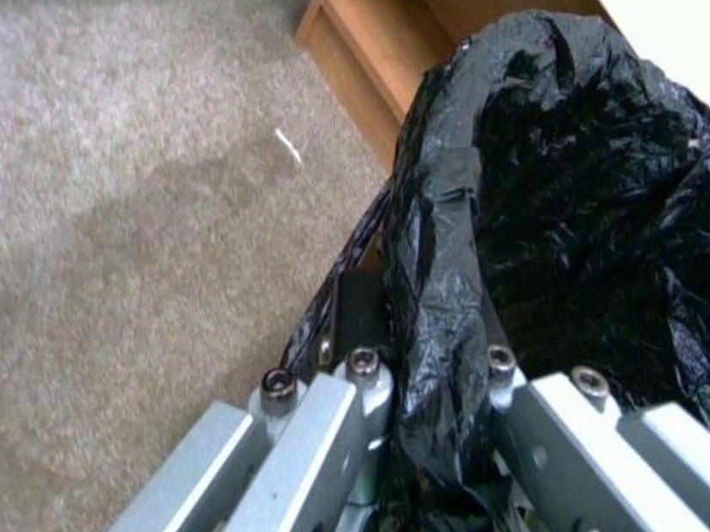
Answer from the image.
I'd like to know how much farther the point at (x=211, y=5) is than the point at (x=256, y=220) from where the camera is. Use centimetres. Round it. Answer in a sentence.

Seen from the camera, the point at (x=211, y=5) lies further off than the point at (x=256, y=220) by about 9 centimeters.

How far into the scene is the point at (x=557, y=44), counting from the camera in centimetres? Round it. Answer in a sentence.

The point at (x=557, y=44) lies at roughly 16 centimeters from the camera.

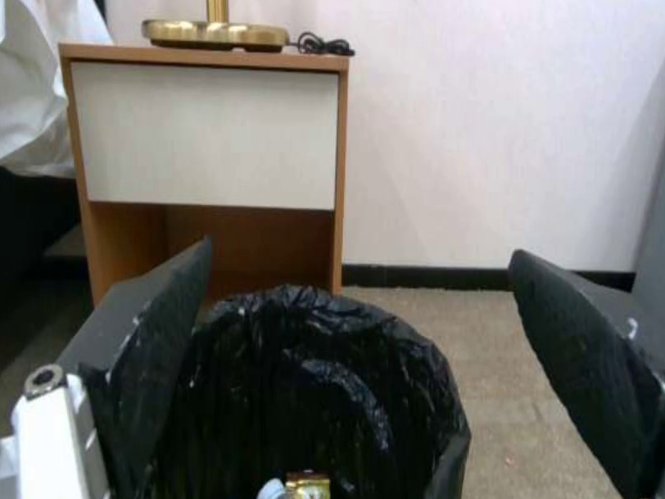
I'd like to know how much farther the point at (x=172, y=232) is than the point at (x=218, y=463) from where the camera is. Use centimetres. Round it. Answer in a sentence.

Seen from the camera, the point at (x=172, y=232) lies further off than the point at (x=218, y=463) by about 47 centimeters.

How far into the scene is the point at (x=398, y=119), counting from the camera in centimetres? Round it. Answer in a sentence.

The point at (x=398, y=119) lies at roughly 96 centimeters from the camera.

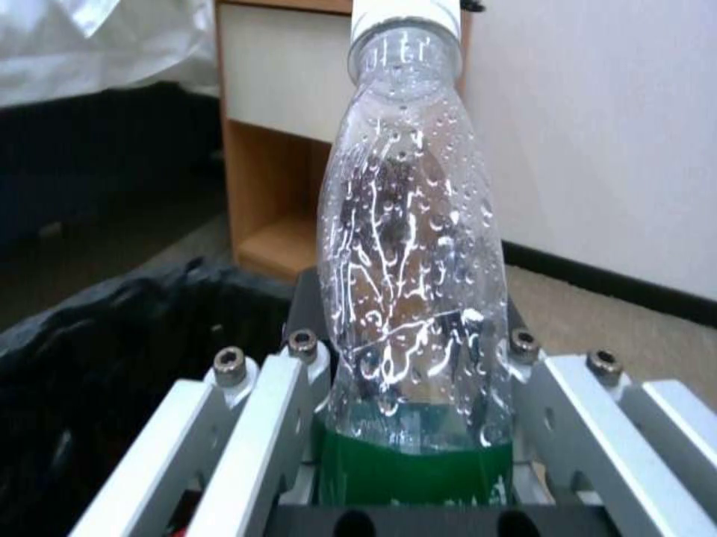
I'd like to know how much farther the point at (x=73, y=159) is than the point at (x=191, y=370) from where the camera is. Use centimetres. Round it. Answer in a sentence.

Seen from the camera, the point at (x=73, y=159) lies further off than the point at (x=191, y=370) by about 31 centimeters.

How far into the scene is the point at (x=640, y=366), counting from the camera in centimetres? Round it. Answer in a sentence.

The point at (x=640, y=366) lies at roughly 72 centimeters from the camera.

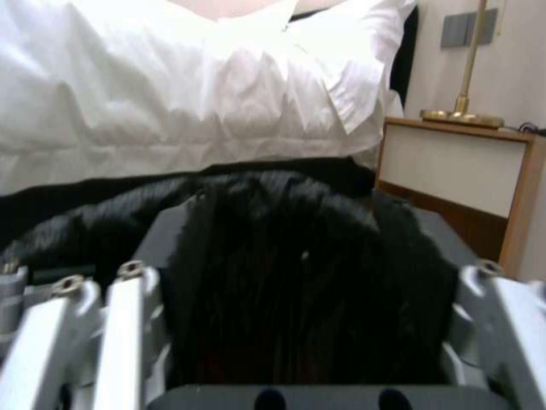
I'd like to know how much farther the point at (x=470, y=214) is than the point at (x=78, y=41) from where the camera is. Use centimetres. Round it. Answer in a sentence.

Seen from the camera, the point at (x=470, y=214) lies further off than the point at (x=78, y=41) by about 50 centimeters.

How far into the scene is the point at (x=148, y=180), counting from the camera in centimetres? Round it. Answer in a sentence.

The point at (x=148, y=180) lies at roughly 51 centimeters from the camera.

